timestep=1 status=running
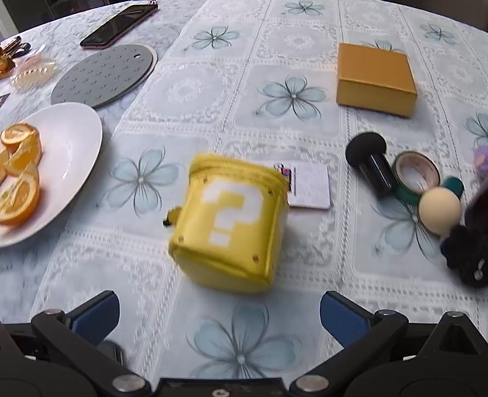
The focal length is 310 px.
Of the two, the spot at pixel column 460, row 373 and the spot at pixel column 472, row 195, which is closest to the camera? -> spot at pixel column 460, row 373
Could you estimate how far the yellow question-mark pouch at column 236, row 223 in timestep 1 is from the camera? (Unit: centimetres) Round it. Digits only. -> 18
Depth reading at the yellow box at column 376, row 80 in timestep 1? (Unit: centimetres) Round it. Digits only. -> 29
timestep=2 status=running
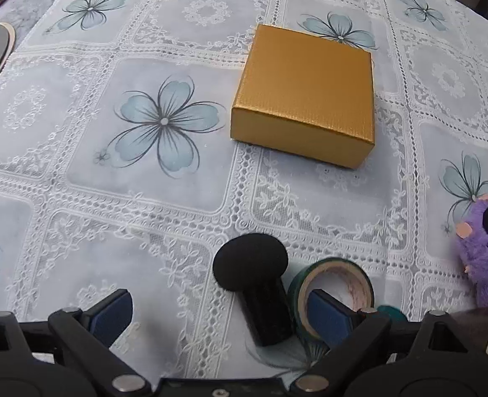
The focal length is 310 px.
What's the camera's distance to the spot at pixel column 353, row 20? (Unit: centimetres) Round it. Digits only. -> 27
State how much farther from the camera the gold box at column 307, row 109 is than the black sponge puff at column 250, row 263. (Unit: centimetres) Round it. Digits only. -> 3
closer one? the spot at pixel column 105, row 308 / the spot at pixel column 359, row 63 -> spot at pixel column 105, row 308
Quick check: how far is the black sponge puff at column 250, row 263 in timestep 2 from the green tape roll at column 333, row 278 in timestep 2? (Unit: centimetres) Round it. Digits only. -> 6
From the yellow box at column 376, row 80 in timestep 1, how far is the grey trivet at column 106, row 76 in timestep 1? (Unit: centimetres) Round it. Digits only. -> 35
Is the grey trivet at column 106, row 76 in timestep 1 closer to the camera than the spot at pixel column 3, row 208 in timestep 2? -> No
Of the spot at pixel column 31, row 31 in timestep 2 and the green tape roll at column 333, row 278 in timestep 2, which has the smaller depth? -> green tape roll at column 333, row 278 in timestep 2
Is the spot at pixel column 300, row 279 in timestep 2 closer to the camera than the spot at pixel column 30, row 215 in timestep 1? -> Yes
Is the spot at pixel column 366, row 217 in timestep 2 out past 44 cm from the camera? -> No
